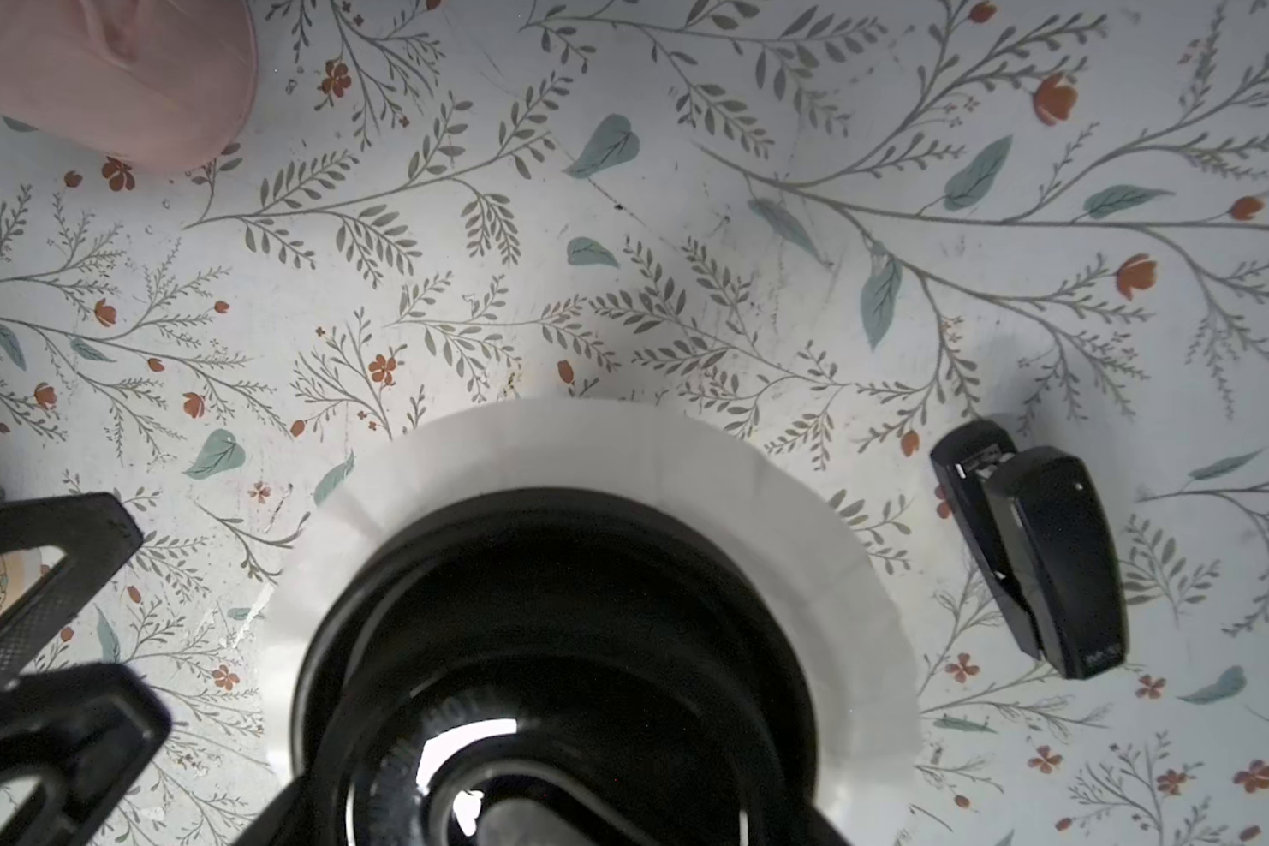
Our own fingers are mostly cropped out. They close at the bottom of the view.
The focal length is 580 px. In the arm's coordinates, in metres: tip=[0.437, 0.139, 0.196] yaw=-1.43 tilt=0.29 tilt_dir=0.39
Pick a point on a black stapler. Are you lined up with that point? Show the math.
Black stapler: at (1021, 498)
Spot straight below the gripper: (581, 522)
Offset right in the picture ≈ 0.165 m
Offset up in the picture ≈ 0.025 m
Picture right, in the arm's axes = (cos(yaw), sin(yaw)) = (cos(-1.43), sin(-1.43)) = (0.140, -0.990)
Picture up, in the arm's axes = (-sin(yaw), cos(yaw)) = (0.990, 0.140)
Move = offset right · picture right + offset up · picture up = 0.165 · (0.140, -0.990) + 0.025 · (0.990, 0.140) = (0.048, -0.160) m
Goal = tip + move = (0.437, 0.139) + (0.048, -0.160) = (0.485, -0.021) m
Distance to move = √(0.048² + (-0.160)²) = 0.167 m
Lined up (within 0.02 m)? 0.167 ≥ 0.02, so no
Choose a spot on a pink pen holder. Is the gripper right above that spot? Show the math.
Pink pen holder: at (120, 62)
Spot straight below the gripper: (581, 522)
Offset right in the picture ≈ -0.148 m
Offset up in the picture ≈ 0.155 m
Picture right, in the arm's axes = (cos(yaw), sin(yaw)) = (cos(-1.43), sin(-1.43)) = (0.140, -0.990)
Picture up, in the arm's axes = (-sin(yaw), cos(yaw)) = (0.990, 0.140)
Move = offset right · picture right + offset up · picture up = -0.148 · (0.140, -0.990) + 0.155 · (0.990, 0.140) = (0.133, 0.168) m
Goal = tip + move = (0.437, 0.139) + (0.133, 0.168) = (0.570, 0.307) m
Distance to move = √(0.133² + 0.168²) = 0.214 m
Lined up (within 0.02 m)? 0.214 ≥ 0.02, so no
